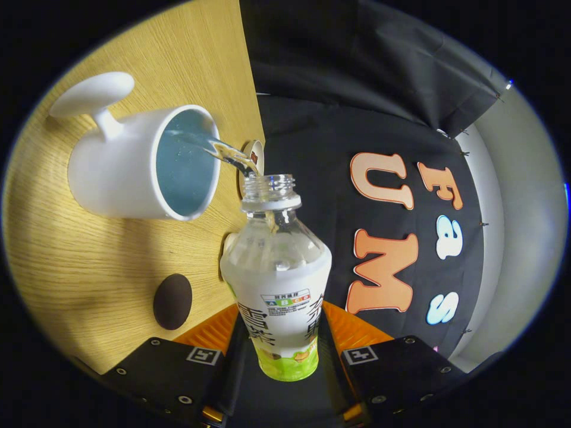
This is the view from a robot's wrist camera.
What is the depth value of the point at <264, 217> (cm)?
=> about 9.3 cm
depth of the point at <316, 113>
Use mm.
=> about 810 mm
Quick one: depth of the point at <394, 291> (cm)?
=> about 56.4 cm
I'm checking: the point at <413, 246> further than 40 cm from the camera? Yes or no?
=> yes
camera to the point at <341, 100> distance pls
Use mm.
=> about 792 mm
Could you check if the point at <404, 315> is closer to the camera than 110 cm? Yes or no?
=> yes
